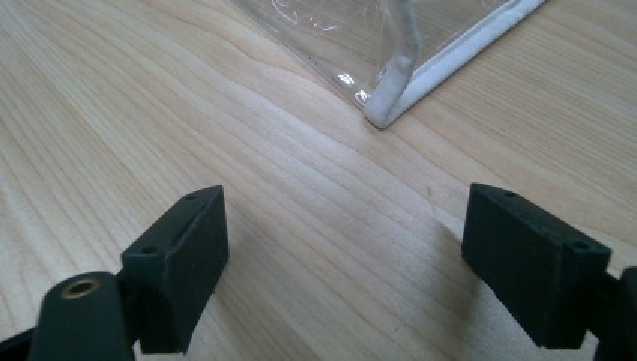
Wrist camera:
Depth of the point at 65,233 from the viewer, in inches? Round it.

4 in

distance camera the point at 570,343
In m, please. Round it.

0.06 m

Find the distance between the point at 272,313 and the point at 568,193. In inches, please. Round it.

4 in

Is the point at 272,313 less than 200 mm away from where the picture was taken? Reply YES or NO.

YES

